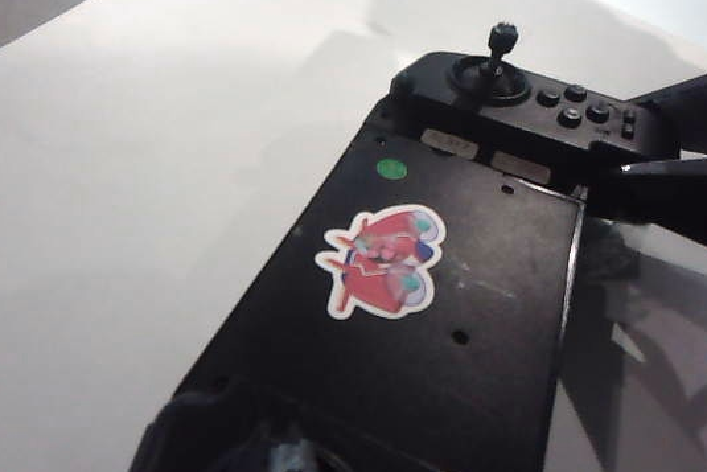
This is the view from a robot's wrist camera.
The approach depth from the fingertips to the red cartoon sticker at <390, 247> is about 8 centimetres.
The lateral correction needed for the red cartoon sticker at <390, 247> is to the right.
